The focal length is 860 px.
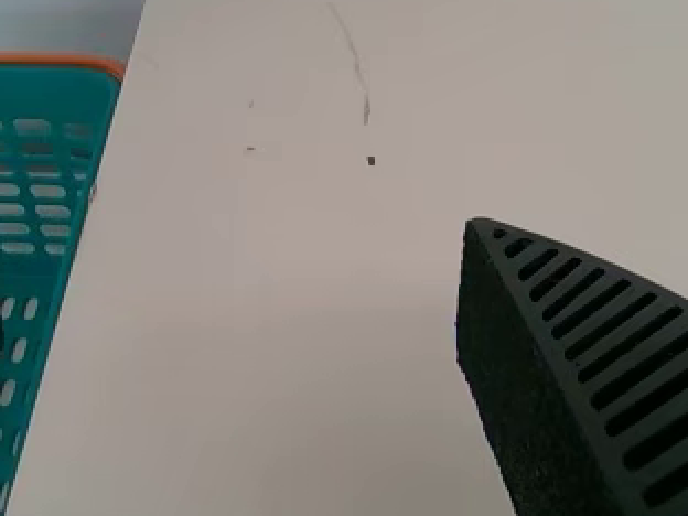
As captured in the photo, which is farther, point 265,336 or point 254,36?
point 254,36

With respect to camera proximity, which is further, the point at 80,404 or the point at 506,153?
the point at 506,153

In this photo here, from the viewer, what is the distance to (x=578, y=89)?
45.1 cm

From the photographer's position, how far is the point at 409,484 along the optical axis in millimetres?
309

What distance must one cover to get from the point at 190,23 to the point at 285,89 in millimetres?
78

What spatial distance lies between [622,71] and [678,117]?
0.041 meters

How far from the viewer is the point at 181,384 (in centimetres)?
32.9

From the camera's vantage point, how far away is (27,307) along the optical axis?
63.5 centimetres

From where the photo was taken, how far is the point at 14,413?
57.3 centimetres

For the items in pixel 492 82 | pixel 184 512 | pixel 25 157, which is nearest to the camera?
pixel 184 512

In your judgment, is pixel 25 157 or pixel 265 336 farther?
pixel 25 157

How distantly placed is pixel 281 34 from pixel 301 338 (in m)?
0.201

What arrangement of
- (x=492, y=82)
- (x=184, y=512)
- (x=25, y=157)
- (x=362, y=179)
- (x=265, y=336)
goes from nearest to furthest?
1. (x=184, y=512)
2. (x=265, y=336)
3. (x=362, y=179)
4. (x=492, y=82)
5. (x=25, y=157)

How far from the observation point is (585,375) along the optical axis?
3.93 inches

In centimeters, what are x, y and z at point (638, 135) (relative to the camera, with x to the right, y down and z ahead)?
(14.4, -6.0, 43.1)

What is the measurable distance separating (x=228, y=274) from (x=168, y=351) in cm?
4.4

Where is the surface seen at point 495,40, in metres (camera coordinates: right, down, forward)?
(0.082, -0.119, 0.475)

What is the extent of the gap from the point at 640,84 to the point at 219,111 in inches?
8.62

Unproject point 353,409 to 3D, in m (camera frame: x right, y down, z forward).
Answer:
(0.003, 0.057, 0.327)

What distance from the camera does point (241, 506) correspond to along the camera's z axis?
0.299m

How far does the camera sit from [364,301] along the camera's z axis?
14.13 inches

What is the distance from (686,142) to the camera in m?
0.429

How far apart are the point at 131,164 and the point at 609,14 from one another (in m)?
0.284
